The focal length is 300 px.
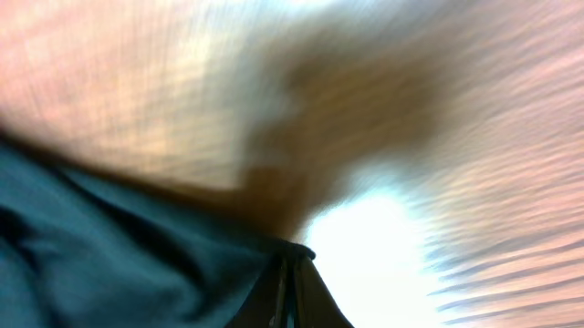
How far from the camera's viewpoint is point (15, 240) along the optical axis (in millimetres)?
126

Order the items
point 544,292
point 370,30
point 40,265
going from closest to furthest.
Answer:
point 370,30
point 544,292
point 40,265

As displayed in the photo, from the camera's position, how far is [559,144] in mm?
89

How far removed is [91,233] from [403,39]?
0.133m

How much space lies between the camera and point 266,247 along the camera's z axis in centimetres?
11.1

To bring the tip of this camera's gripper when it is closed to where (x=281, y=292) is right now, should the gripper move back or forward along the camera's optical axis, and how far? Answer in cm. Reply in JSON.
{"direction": "back", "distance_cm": 2.8}

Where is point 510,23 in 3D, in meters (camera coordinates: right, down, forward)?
(0.060, -0.038, 0.079)

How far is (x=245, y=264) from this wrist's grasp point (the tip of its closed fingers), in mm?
26

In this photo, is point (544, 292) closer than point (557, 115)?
No

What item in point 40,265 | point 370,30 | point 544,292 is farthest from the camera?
point 40,265

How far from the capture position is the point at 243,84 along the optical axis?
3.72 inches

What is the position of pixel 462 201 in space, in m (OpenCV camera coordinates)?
(0.058, 0.013, 0.099)

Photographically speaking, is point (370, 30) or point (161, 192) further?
point (161, 192)

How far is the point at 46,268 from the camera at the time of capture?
130mm

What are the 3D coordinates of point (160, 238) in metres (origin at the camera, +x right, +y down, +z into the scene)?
(-0.051, 0.030, 0.117)

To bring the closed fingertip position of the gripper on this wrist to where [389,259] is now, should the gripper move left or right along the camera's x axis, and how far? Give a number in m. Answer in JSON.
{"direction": "right", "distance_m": 0.038}

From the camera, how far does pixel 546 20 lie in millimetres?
78

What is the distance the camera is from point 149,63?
0.096 meters

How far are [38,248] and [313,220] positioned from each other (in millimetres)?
119

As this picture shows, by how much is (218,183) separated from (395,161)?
0.063 m

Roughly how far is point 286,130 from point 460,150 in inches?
2.20

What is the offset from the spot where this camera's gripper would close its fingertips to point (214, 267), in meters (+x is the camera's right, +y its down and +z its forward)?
(-0.029, 0.007, 0.023)

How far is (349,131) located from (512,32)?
5.1 centimetres

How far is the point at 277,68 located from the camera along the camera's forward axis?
91mm

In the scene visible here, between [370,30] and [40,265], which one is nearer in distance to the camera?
[370,30]

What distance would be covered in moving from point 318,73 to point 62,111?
0.305 ft

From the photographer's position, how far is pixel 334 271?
0.117 metres
